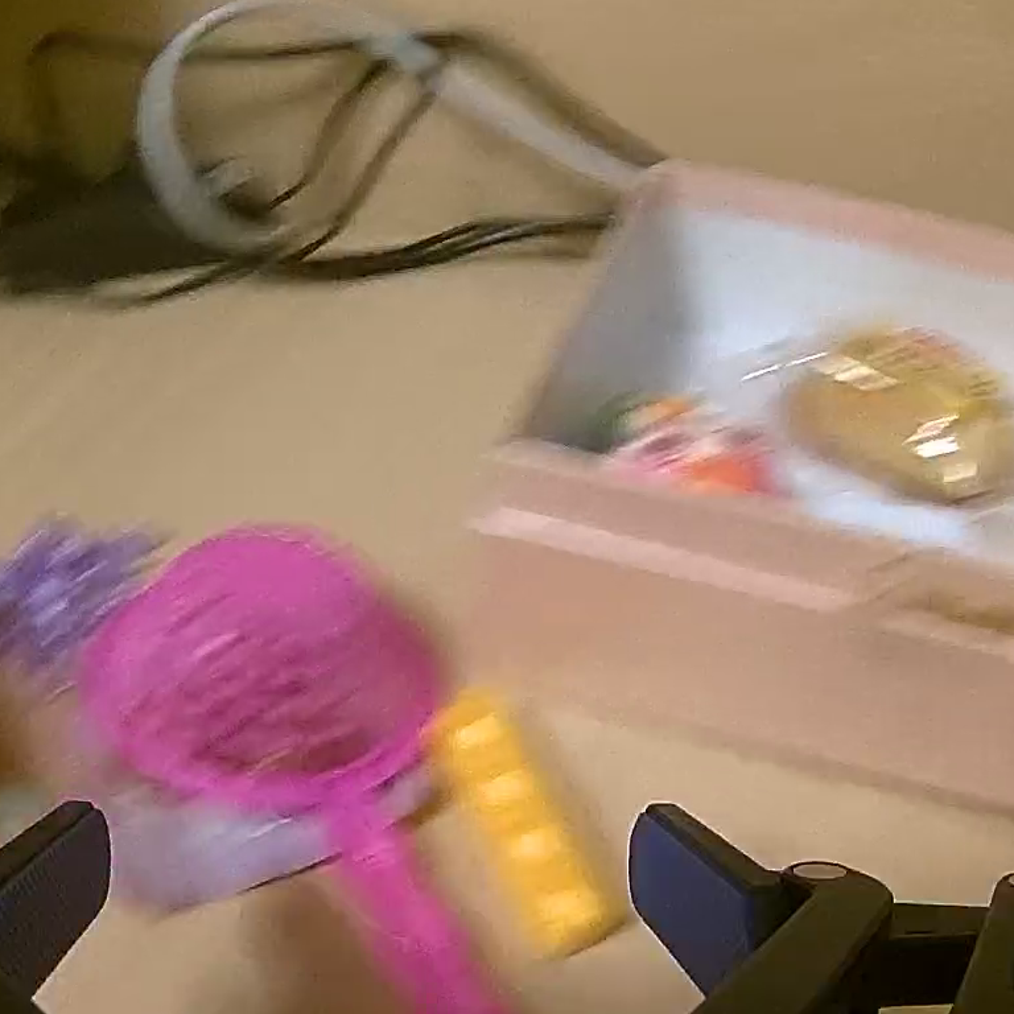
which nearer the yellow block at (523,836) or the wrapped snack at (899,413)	yellow block
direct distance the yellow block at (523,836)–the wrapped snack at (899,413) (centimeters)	18
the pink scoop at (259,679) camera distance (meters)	0.21
